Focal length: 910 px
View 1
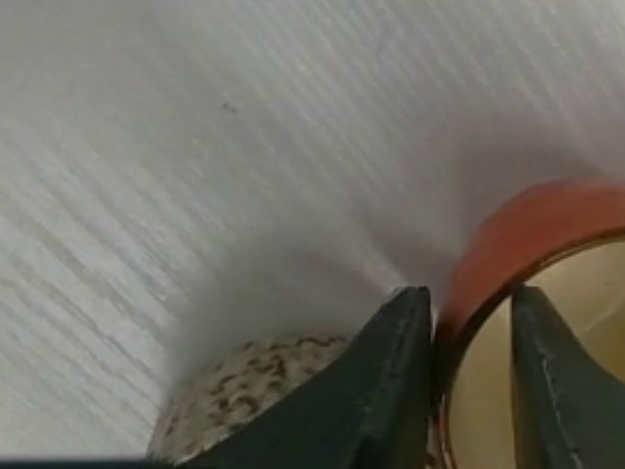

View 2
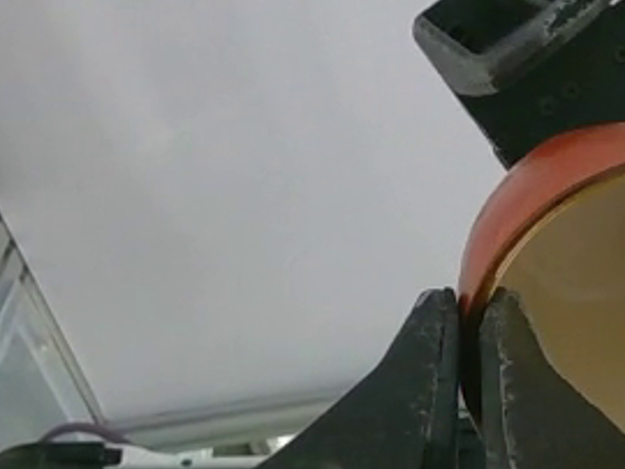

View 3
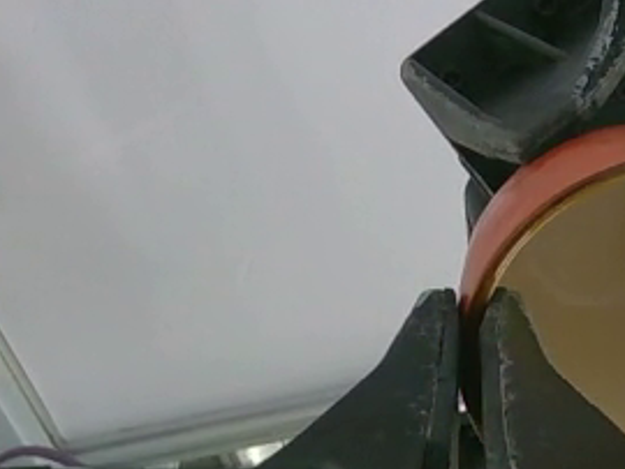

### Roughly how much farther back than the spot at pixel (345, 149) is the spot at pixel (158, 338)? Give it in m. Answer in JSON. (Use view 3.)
{"value_m": 0.120}

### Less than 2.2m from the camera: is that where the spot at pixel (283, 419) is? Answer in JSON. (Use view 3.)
{"value": true}

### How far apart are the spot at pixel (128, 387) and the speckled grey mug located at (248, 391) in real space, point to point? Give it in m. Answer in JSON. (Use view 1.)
{"value_m": 0.034}

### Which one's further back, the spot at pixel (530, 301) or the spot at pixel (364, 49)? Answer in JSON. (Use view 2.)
{"value": "spot at pixel (364, 49)"}

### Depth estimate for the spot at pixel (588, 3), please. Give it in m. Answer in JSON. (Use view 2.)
{"value_m": 0.193}

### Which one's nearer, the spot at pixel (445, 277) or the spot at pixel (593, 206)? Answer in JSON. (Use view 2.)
{"value": "spot at pixel (593, 206)"}

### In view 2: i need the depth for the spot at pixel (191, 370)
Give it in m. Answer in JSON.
{"value_m": 0.915}

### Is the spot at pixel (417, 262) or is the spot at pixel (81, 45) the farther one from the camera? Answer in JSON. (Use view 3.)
{"value": "spot at pixel (417, 262)"}

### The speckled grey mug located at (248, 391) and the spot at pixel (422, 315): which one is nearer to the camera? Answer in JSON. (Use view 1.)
{"value": "spot at pixel (422, 315)"}

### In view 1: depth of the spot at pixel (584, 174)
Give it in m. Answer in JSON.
{"value_m": 0.180}

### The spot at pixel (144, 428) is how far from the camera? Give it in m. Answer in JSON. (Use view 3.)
{"value_m": 0.928}

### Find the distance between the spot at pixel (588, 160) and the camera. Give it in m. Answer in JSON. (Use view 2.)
{"value_m": 0.131}

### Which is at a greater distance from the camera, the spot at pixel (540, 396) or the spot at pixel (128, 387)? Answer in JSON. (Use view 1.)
{"value": "spot at pixel (128, 387)"}

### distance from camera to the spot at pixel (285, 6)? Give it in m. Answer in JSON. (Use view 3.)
{"value_m": 0.668}

